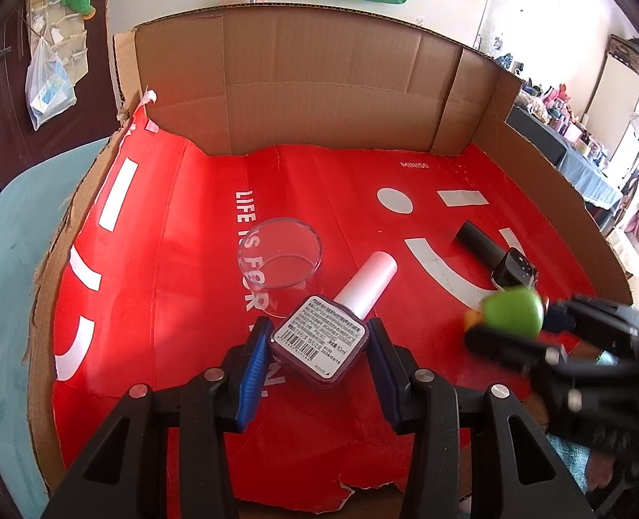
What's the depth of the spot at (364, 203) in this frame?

Around 19.4 centimetres.

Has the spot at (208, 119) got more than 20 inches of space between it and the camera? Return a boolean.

False

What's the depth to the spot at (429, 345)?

It's 13.0 centimetres away.

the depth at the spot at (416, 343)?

That's 13.0 centimetres.

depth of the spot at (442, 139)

Around 25.2 centimetres.

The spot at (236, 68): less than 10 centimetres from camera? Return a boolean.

False

